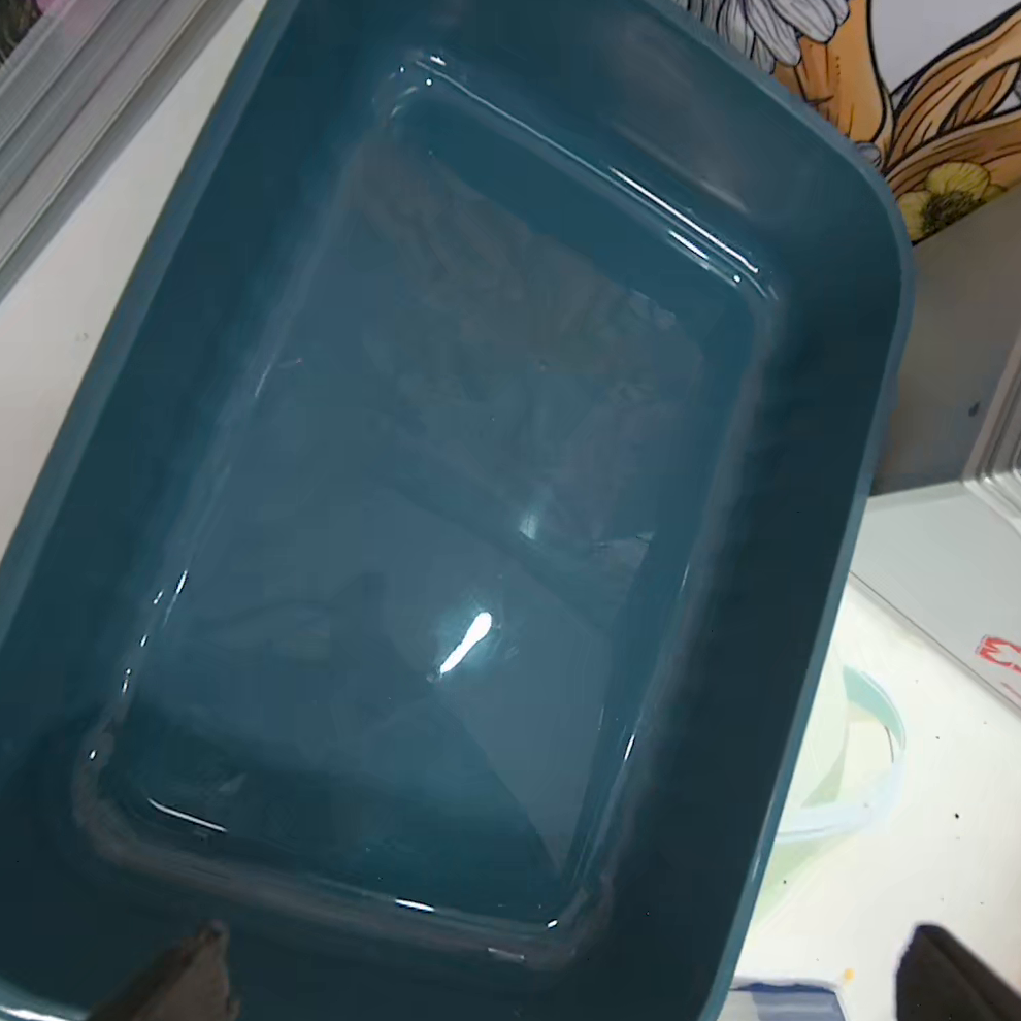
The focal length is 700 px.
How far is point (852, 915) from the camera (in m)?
0.351
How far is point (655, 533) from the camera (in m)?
0.315
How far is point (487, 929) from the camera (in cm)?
28.3
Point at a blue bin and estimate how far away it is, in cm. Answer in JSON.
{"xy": [383, 685], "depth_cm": 27.4}
